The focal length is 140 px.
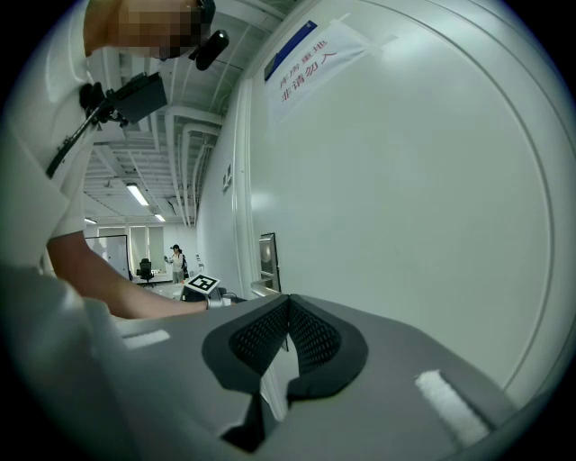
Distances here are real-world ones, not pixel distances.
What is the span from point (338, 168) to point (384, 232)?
0.111m

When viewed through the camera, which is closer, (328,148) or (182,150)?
(328,148)

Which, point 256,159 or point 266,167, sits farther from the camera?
point 256,159

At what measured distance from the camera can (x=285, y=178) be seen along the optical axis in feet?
0.945

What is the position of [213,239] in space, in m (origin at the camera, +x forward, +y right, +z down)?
(1.108, -0.665, 0.098)

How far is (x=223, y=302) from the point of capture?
0.265 metres

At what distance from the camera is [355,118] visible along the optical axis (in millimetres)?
153

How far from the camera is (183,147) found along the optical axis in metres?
1.117

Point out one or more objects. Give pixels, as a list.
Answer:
- paper sign (310,54)
- person (175,262)

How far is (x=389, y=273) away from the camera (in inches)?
5.30

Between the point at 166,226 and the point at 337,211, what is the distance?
4.633m

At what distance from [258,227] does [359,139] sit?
0.326m

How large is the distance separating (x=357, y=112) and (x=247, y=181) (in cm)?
38.5

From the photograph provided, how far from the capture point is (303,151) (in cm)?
24.0

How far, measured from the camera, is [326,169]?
0.203 m

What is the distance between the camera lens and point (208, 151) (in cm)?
142.3

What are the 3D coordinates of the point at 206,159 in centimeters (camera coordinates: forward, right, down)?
(156.9, -112.4, -94.1)

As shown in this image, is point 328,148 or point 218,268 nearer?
point 328,148
